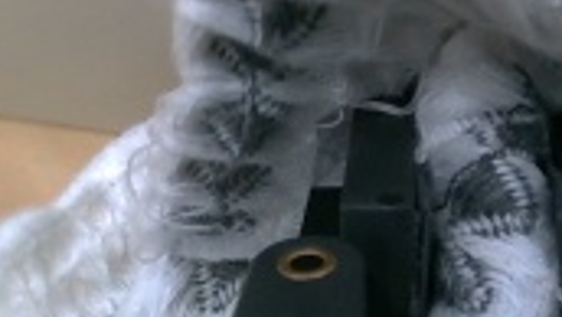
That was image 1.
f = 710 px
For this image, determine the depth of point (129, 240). Around 10.1 cm.
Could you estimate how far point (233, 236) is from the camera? I'd say 9.6 cm.
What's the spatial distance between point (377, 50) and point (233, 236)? Roughly 3.1 cm.
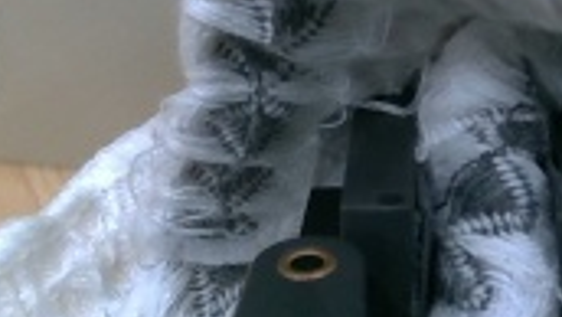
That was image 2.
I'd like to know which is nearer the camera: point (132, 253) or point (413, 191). Point (413, 191), it seems.
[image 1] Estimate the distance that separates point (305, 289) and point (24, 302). That's roughly 5.2 cm.
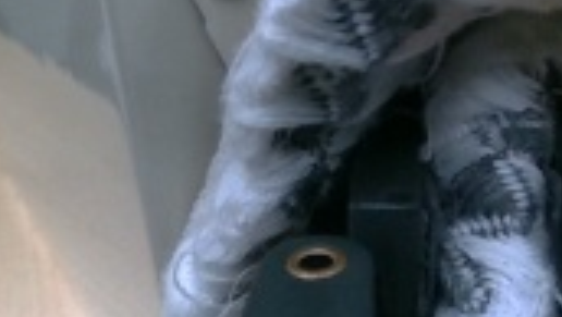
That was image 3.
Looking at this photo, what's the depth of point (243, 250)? 8.9 cm.
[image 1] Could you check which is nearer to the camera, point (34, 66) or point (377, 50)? Point (377, 50) is closer.
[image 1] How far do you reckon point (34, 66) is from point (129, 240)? 6.8 cm or so.
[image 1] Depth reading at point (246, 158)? Depth: 9.0 cm.
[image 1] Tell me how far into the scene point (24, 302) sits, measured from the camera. Point (24, 302) sits about 10.6 cm away.
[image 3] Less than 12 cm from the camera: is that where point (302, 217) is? Yes
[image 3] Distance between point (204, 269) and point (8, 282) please 15.5 cm or so.
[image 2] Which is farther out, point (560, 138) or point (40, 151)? It's point (40, 151).
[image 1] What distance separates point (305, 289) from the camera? About 6.9 cm from the camera.
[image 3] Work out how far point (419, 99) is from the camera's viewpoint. It's 8.9 cm away.
